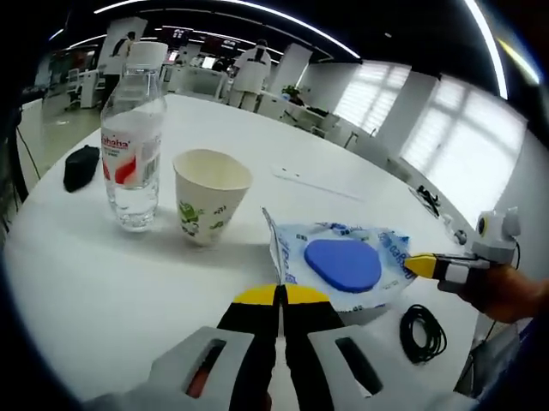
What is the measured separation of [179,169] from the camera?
0.461ft

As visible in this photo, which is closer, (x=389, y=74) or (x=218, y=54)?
(x=218, y=54)

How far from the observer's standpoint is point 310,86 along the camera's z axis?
5433 millimetres

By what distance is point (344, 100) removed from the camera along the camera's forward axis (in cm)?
394.6

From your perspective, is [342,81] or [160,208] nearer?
[160,208]

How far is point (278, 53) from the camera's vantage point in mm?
4530

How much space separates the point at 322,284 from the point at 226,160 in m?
0.15

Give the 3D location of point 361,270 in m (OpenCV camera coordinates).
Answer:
(0.092, 0.075, 0.182)

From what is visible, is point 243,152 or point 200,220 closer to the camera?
point 200,220

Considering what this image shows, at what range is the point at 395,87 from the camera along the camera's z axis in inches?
97.69

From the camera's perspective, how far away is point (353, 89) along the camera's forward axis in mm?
3641

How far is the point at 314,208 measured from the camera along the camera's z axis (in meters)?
0.33

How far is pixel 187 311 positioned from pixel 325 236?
175mm

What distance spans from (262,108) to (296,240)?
119.63 inches

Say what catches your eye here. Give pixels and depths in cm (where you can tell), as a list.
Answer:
- clear water bottle (131,141)
- thin white strip (304,181): 40.2 cm
- paper cup (211,195): 13.3 cm
- white counter (112,265)
- coiled black cable (422,332)
- wet wipes package (339,265): 17.6 cm

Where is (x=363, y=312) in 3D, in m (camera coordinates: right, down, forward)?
(0.106, 0.139, 0.184)

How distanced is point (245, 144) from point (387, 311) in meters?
0.47

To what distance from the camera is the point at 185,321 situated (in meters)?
0.11
